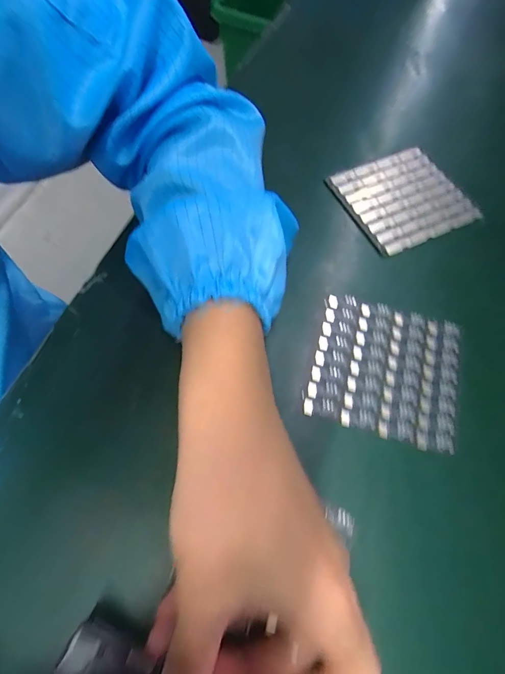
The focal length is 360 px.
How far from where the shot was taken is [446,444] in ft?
0.76

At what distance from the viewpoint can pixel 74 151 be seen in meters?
0.24

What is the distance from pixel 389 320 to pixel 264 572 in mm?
190

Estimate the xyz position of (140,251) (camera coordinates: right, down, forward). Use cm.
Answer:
(-6.2, -4.7, 19.9)

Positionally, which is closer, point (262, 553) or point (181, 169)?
point (262, 553)

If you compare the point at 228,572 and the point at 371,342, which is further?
the point at 371,342

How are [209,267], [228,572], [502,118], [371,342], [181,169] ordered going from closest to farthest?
[228,572] < [209,267] < [181,169] < [371,342] < [502,118]

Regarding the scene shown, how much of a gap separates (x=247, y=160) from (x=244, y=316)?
0.369ft

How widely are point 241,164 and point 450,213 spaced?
0.19 meters

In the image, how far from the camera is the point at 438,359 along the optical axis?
0.26m

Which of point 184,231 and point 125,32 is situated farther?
point 125,32

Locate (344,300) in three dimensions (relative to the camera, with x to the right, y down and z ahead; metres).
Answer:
(0.070, -0.028, 0.276)

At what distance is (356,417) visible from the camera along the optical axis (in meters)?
0.24

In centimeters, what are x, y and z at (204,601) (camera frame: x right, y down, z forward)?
(-1.9, 10.4, 14.3)

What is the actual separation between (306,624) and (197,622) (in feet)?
0.14

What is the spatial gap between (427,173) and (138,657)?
0.40 m

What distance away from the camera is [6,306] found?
11.83 inches

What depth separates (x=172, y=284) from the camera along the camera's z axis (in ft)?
0.62

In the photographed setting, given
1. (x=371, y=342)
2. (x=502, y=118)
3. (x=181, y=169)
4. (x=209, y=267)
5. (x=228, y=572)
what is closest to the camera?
(x=228, y=572)

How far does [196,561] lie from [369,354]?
173mm

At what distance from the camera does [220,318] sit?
0.557 ft

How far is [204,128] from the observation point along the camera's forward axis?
0.735 ft

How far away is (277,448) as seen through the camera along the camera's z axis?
165 mm
